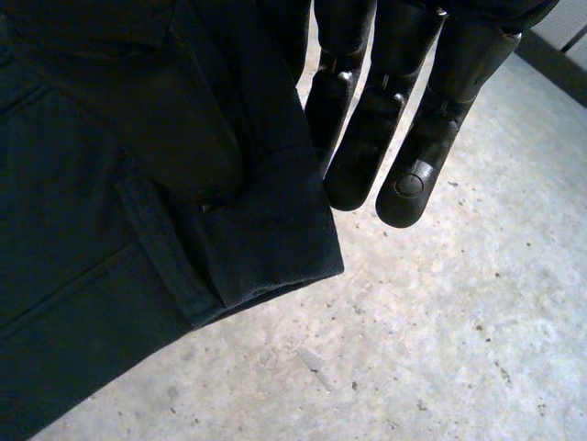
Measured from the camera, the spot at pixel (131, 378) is 455 millimeters away.
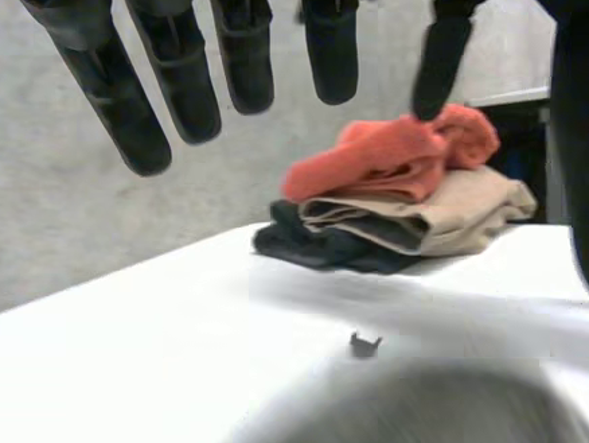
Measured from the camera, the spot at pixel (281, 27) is 1043 millimeters away.
